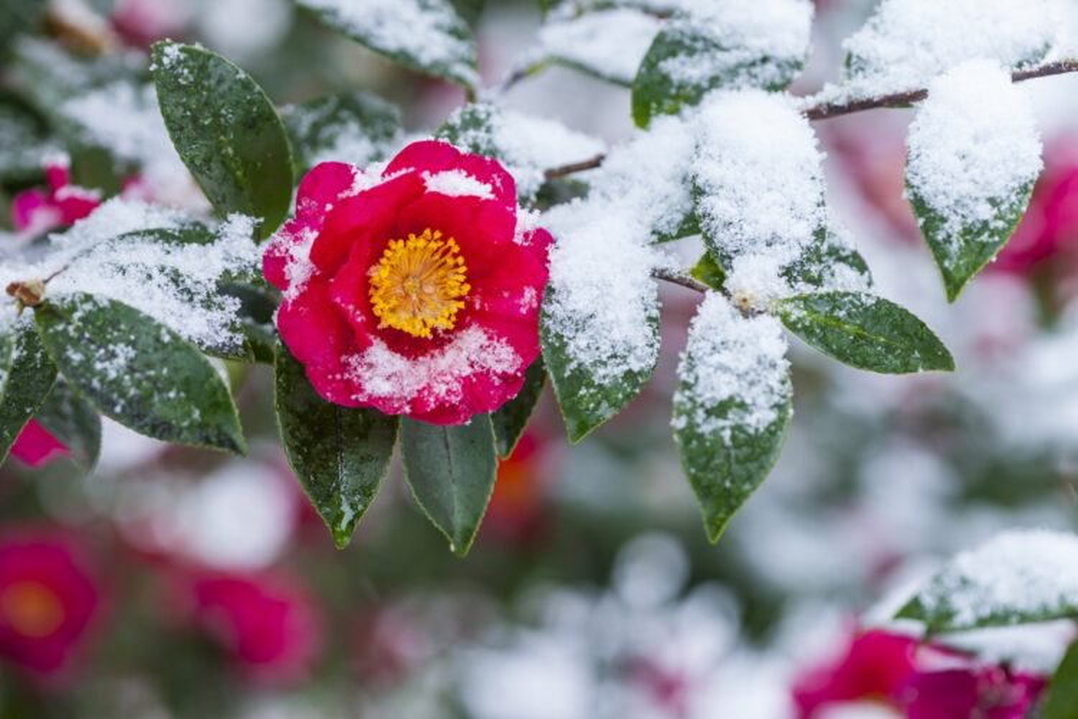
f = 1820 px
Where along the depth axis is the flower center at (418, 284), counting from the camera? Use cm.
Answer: The z-distance from the camera to the flower center at (418, 284) is 46.2 cm.
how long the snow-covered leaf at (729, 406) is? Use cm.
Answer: At full length, the snow-covered leaf at (729, 406) measures close to 5.4 cm.
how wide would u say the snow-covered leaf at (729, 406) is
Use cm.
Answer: The width across the snow-covered leaf at (729, 406) works out to 2.7 cm.
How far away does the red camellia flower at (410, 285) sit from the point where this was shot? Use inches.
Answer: The red camellia flower at (410, 285) lies at roughly 18.1 in from the camera.
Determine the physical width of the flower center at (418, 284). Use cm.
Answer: The flower center at (418, 284) measures 2.6 cm across.
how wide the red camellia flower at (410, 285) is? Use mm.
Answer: To fit around the red camellia flower at (410, 285), the fingers should spread 74 mm.
